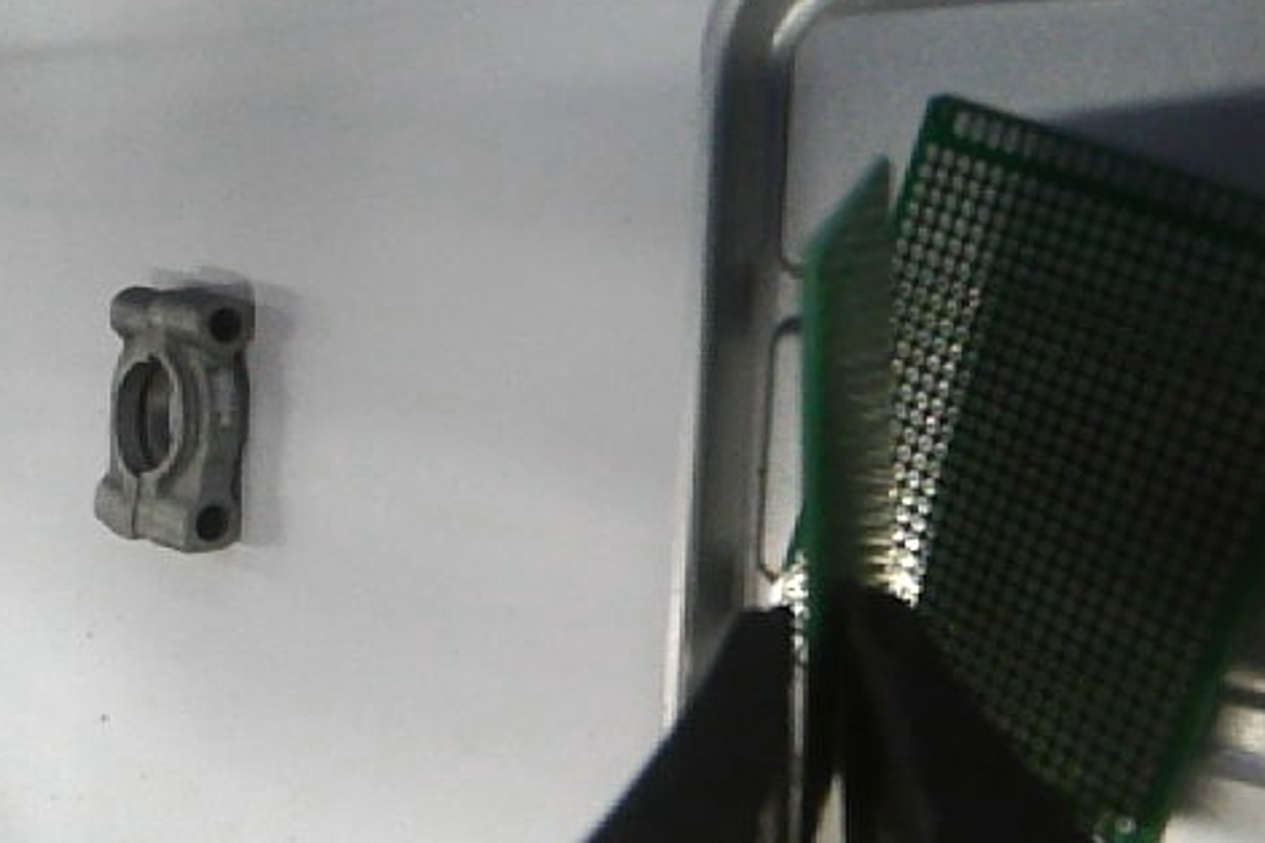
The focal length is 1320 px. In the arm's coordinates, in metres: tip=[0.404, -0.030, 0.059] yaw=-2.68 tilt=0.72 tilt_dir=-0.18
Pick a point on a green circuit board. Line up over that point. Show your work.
Green circuit board: at (855, 455)
Going straight down, the gripper lands at: (1072, 620)
Error right in the image ~ -0.002 m
Error up in the image ~ 0.021 m
Image right, in the arm's axes = (cos(yaw), sin(yaw)) = (cos(-2.68), sin(-2.68)) = (-0.895, -0.445)
Image up, in the arm's axes = (-sin(yaw), cos(yaw)) = (0.445, -0.895)
Move = error right * image right + error up * image up = -0.002 * (-0.895, -0.445) + 0.021 * (0.445, -0.895) = (0.011, -0.018) m
New position = tip + move = (0.404, -0.030) + (0.011, -0.018) = (0.415, -0.048) m
Distance to move = sqrt(0.011**2 + (-0.018)**2) = 0.021 m
Lined up before the move (within 0.02 m)? 0.021 >= 0.02, so no
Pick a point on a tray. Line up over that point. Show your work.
Tray: at (742, 264)
Going straight down, the gripper lands at: (1072, 620)
Error right in the image ~ -0.048 m
Error up in the image ~ 0.046 m
Image right, in the arm's axes = (cos(yaw), sin(yaw)) = (cos(-2.68), sin(-2.68)) = (-0.895, -0.445)
Image up, in the arm's axes = (-sin(yaw), cos(yaw)) = (0.445, -0.895)
Move = error right * image right + error up * image up = -0.048 * (-0.895, -0.445) + 0.046 * (0.445, -0.895) = (0.063, -0.020) m
New position = tip + move = (0.404, -0.030) + (0.063, -0.020) = (0.467, -0.050) m
Distance to move = sqrt(0.063**2 + (-0.020)**2) = 0.066 m
Lined up before the move (within 0.02 m)? 0.066 >= 0.02, so no
